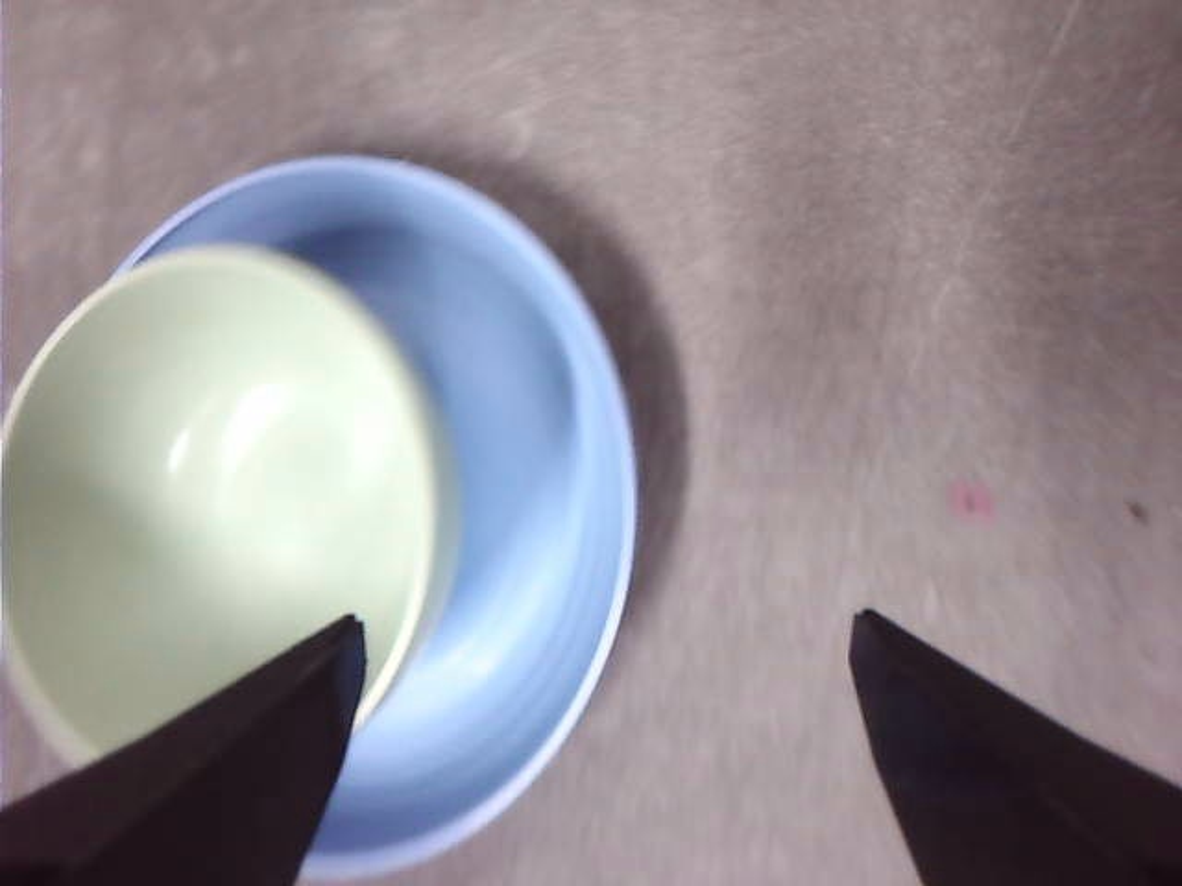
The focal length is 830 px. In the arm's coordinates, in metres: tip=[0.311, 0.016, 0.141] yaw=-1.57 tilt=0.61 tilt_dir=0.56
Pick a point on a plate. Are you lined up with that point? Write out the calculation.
Plate: at (527, 556)
Where the gripper would land, going straight down: (751, 602)
Gap right in the image ≈ -0.063 m
Gap up in the image ≈ 0.012 m
Image right, in the arm's axes = (cos(yaw), sin(yaw)) = (cos(-1.57), sin(-1.57)) = (0.001, -1.000)
Image up, in the arm's axes = (-sin(yaw), cos(yaw)) = (1.000, 0.001)
Move = gap right × image right + gap up × image up = -0.063 × (0.001, -1.000) + 0.012 × (1.000, 0.001) = (0.012, 0.063) m
Target = tip + move = (0.311, 0.016) + (0.012, 0.063) = (0.323, 0.079) m
Length of the move = √(0.012² + 0.063²) = 0.064 m
Lined up (within 0.02 m)? 0.064 ≥ 0.02, so no
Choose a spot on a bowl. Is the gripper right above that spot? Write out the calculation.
Bowl: at (213, 501)
Where the gripper would land, going straight down: (751, 602)
Gap right in the image ≈ -0.174 m
Gap up in the image ≈ 0.029 m
Image right, in the arm's axes = (cos(yaw), sin(yaw)) = (cos(-1.57), sin(-1.57)) = (0.001, -1.000)
Image up, in the arm's axes = (-sin(yaw), cos(yaw)) = (1.000, 0.001)
Move = gap right × image right + gap up × image up = -0.174 × (0.001, -1.000) + 0.029 × (1.000, 0.001) = (0.029, 0.174) m
Target = tip + move = (0.311, 0.016) + (0.029, 0.174) = (0.340, 0.190) m
Length of the move = √(0.029² + 0.174²) = 0.176 m
Lined up (within 0.02 m)? 0.176 ≥ 0.02, so no
